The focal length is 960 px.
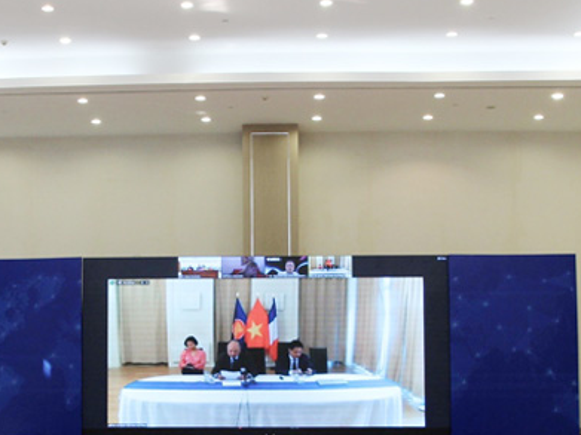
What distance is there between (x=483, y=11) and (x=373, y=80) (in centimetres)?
153

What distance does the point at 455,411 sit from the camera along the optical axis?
11831 millimetres

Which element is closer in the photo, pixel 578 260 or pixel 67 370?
pixel 67 370

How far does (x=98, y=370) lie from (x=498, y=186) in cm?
624

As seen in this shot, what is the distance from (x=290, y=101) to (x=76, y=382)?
443 cm

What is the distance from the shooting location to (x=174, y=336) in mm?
12127

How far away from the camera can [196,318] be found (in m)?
12.2

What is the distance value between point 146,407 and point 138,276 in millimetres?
1678

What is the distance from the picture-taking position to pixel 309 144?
1392cm

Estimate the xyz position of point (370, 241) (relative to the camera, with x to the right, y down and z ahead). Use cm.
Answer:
(113, 35, 1375)

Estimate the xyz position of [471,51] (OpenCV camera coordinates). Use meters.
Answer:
(2.18, -1.99, 12.06)

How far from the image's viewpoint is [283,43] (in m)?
11.7

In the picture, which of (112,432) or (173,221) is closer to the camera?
(112,432)

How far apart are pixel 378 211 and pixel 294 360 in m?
2.82

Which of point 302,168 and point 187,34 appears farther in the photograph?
point 302,168

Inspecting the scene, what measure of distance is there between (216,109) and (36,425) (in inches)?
183

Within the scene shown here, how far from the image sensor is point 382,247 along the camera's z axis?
541 inches

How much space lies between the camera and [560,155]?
14134 mm

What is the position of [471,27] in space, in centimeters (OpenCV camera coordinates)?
(204, -213, 1130)

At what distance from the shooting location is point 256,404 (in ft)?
39.0

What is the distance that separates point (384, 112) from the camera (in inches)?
506
